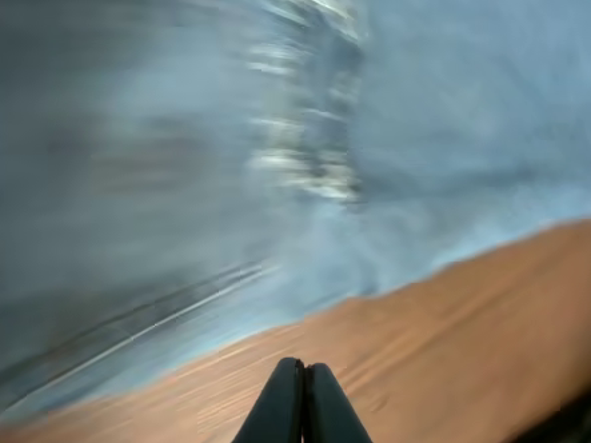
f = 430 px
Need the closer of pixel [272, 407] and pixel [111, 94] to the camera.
Pixel [272, 407]
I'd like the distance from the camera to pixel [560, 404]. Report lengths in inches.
17.0 inches
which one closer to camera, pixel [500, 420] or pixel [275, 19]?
Pixel [275, 19]
